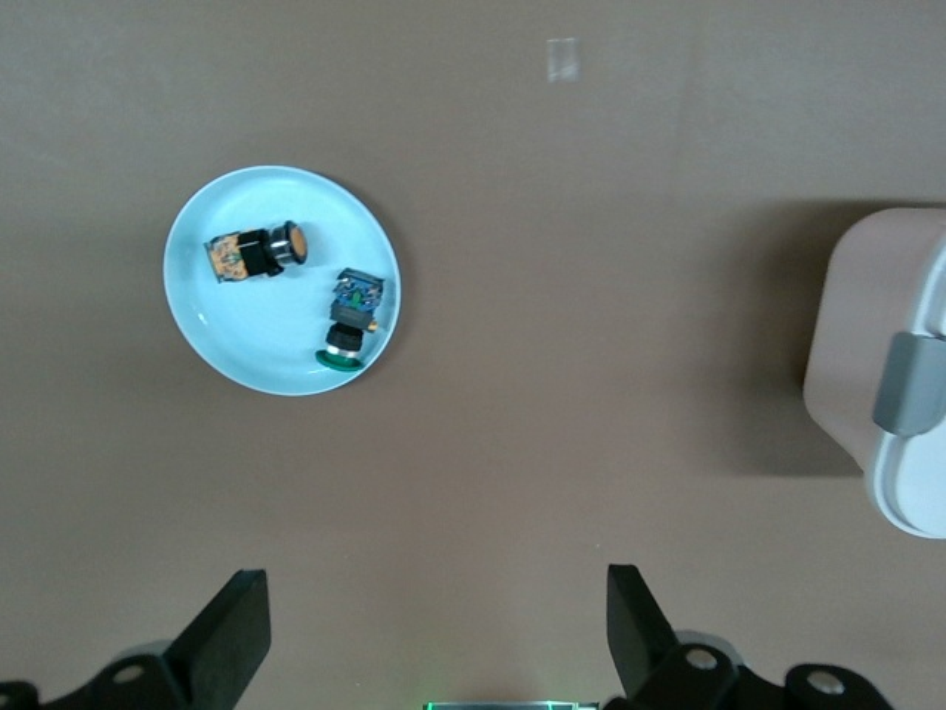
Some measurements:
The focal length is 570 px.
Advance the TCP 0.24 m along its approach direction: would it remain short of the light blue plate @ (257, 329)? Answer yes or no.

yes

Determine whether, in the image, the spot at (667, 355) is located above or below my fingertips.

above

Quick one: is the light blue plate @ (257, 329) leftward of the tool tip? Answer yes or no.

yes

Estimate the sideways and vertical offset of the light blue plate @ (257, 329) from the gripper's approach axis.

0.176 m left, 0.061 m up

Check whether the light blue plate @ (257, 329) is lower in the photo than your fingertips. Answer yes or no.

no

